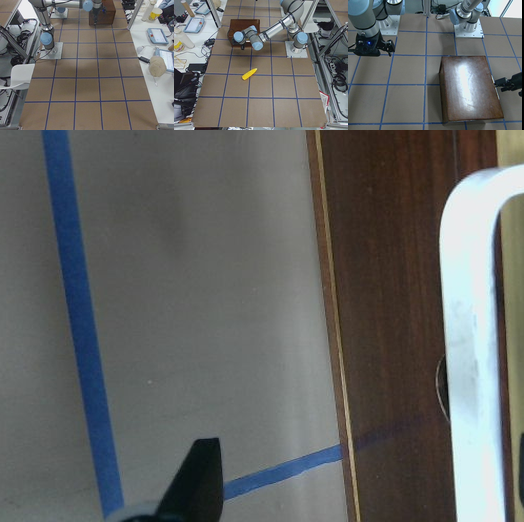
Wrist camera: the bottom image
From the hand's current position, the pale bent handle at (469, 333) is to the right.
